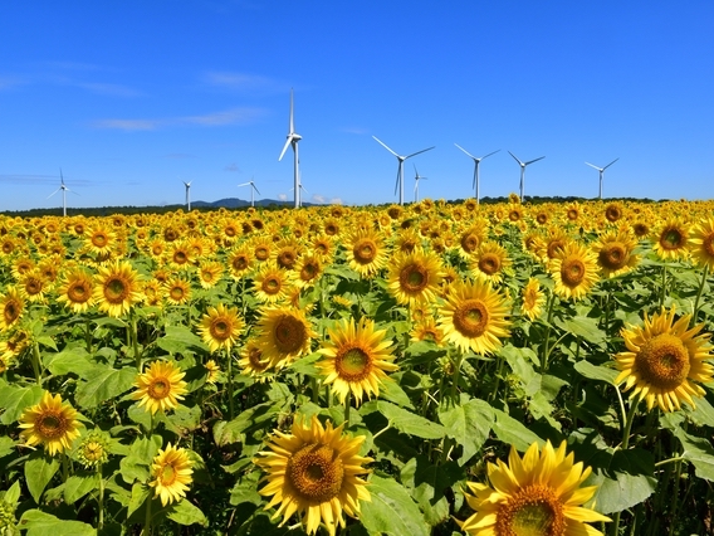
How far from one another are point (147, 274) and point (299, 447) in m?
6.59

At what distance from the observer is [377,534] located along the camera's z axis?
8.98 feet

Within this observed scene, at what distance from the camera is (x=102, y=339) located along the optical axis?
7026 millimetres

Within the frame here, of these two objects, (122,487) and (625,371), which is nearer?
(625,371)

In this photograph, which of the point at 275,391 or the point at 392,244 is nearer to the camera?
the point at 275,391

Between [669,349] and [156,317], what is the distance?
542 cm

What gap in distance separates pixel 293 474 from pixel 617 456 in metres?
1.80

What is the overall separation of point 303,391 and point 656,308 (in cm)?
330

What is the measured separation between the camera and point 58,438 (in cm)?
381

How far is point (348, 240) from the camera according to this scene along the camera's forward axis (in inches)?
235

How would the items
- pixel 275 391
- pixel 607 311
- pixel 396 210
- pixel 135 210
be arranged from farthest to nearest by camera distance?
pixel 135 210 > pixel 396 210 > pixel 607 311 > pixel 275 391

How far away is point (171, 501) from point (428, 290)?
238 centimetres

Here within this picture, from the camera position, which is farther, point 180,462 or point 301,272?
point 301,272

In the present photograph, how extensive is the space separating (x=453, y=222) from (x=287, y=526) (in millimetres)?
9225

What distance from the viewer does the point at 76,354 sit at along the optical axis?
4.60m

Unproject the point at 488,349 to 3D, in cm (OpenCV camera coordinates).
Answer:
(87, 54, 352)

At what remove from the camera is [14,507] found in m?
3.07

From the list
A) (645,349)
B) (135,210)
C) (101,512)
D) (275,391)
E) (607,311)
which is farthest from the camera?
(135,210)

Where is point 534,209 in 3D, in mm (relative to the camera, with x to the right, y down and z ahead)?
(4859, -1595, 14487)

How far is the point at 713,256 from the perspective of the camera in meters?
4.76

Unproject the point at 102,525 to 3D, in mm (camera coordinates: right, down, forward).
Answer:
(-1627, 1645, 3470)

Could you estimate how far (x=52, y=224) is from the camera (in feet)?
50.1

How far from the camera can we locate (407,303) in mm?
4486
